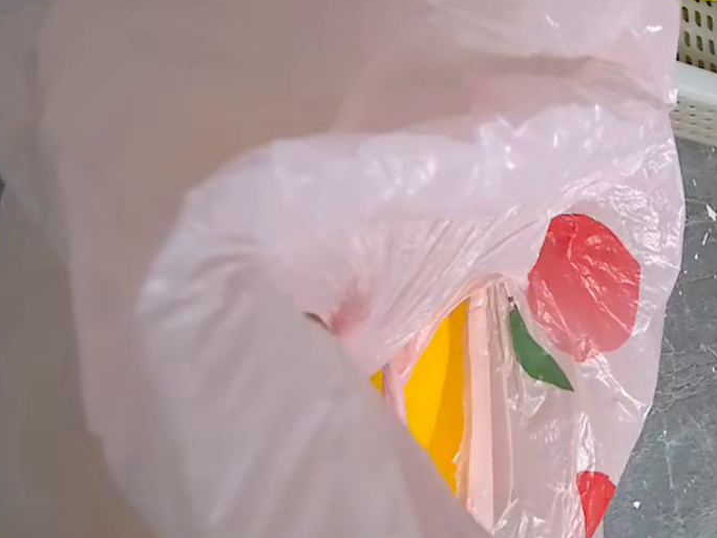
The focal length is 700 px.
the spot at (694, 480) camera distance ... 33.3 cm.
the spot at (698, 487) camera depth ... 33.2 cm.
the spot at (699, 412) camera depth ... 34.3 cm.
